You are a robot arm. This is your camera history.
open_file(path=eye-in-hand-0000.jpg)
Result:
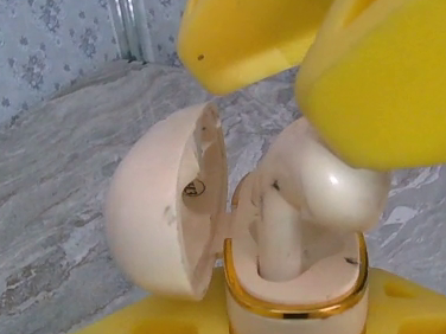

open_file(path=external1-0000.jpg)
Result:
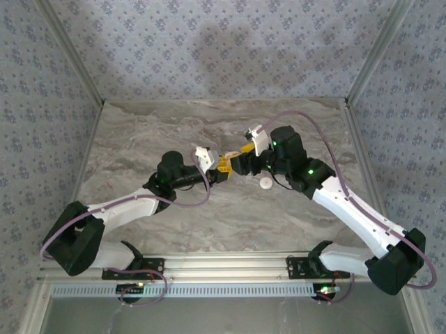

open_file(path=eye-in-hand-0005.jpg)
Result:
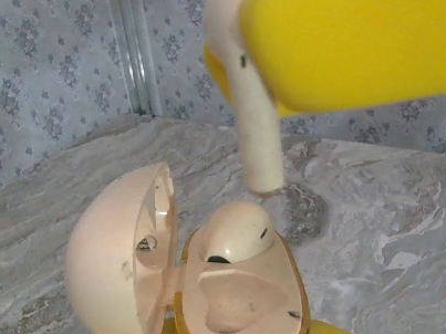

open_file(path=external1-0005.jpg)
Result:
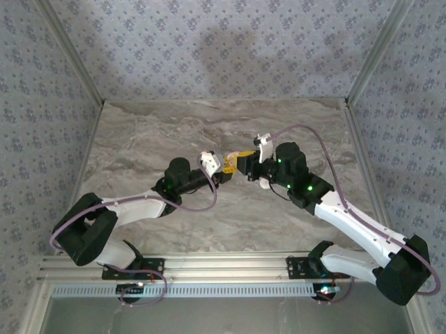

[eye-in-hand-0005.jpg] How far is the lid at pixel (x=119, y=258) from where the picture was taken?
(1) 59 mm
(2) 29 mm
(1) 59 mm
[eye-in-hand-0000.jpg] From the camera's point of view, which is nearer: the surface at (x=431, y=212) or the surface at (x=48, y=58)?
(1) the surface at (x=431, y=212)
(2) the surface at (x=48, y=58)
(1) the surface at (x=431, y=212)
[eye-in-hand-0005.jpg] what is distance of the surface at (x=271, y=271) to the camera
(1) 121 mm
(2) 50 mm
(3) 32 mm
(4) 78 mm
(4) 78 mm
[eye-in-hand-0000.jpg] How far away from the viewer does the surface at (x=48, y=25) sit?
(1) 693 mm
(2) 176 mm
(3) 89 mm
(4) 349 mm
(1) 693 mm
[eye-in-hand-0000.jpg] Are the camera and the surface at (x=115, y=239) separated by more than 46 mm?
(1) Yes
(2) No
(1) Yes
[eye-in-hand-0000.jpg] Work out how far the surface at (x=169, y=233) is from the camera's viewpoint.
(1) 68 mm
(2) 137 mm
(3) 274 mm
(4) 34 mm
(1) 68 mm
